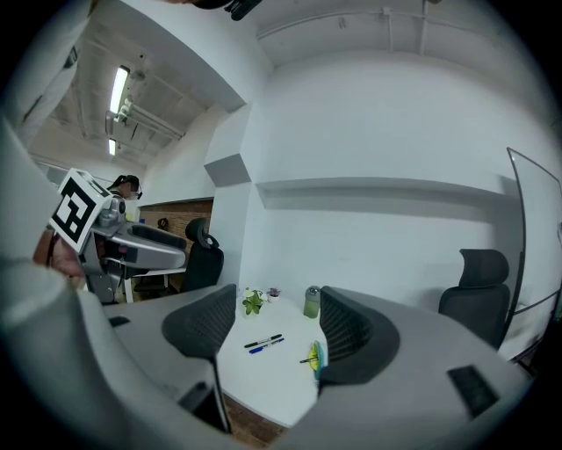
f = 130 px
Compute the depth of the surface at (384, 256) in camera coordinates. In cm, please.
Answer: 62
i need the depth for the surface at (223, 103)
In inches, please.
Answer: 33
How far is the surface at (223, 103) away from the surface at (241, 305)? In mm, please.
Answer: 1460
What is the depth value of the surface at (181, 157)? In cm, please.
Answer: 173
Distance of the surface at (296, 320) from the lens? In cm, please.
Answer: 53
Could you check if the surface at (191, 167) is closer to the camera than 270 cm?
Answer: Yes
